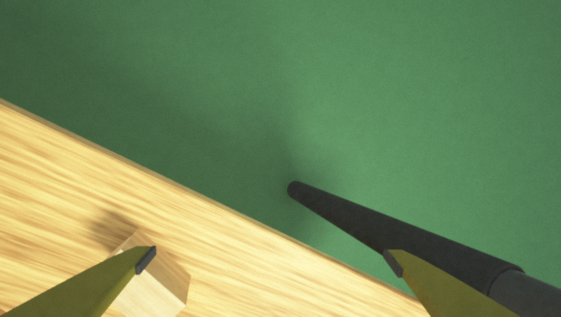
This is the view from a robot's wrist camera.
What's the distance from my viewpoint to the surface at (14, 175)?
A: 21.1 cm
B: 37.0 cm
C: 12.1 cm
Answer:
A
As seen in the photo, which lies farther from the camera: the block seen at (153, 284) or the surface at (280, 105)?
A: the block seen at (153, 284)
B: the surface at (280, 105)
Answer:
B
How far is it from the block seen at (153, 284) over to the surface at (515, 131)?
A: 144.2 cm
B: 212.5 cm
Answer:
B
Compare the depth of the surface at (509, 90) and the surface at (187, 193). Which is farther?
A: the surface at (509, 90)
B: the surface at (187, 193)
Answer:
A
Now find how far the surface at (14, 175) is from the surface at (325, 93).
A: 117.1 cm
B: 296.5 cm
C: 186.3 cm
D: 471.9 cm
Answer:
A
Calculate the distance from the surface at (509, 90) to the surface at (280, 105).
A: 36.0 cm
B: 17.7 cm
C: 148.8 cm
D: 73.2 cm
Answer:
C
